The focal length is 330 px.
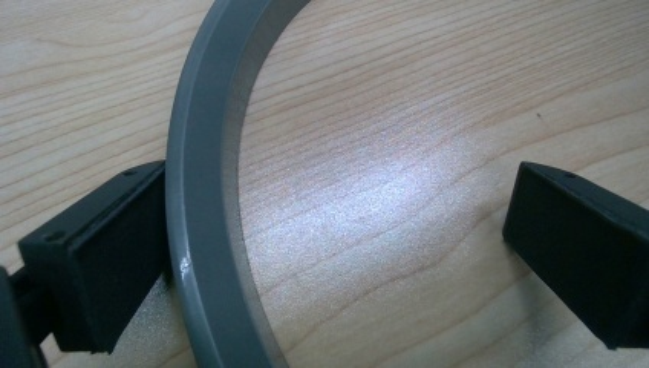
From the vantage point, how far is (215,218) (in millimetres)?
76

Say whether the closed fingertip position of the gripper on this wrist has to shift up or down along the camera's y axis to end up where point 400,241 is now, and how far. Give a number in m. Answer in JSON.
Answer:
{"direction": "down", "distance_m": 0.021}

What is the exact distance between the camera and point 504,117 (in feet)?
0.370

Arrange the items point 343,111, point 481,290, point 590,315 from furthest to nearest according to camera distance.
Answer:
point 343,111 > point 481,290 > point 590,315

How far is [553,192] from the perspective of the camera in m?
0.072

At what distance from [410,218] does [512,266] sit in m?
0.031

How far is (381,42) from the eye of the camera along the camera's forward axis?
124 millimetres

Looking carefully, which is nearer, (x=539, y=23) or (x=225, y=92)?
(x=225, y=92)

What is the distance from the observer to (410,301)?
0.090 meters

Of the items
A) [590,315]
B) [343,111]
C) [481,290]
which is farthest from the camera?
[343,111]

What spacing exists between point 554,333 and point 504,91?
0.257ft

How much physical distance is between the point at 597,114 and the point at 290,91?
0.351 feet

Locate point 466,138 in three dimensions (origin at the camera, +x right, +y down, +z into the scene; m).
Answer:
(0.047, -0.015, 0.109)

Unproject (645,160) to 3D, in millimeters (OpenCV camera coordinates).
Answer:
(105, -8, 108)

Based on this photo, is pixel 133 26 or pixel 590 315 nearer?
pixel 590 315

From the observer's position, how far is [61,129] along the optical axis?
4.22 inches

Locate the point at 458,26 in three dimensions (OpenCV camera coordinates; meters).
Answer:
(0.052, -0.061, 0.128)

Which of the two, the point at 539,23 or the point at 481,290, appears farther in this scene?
the point at 539,23

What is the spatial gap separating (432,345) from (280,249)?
0.156 feet

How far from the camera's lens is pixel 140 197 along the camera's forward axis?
68mm

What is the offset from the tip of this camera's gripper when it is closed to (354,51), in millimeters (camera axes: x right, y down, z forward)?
(6, -44, 15)

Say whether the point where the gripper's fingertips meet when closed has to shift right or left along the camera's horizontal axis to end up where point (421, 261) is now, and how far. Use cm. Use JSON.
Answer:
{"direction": "right", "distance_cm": 2.3}

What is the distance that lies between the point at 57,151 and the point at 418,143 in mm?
115

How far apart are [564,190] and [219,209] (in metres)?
0.075

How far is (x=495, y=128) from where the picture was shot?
111mm

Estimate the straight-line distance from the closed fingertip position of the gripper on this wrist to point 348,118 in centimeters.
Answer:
1.8

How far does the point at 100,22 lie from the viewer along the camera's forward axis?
0.411ft
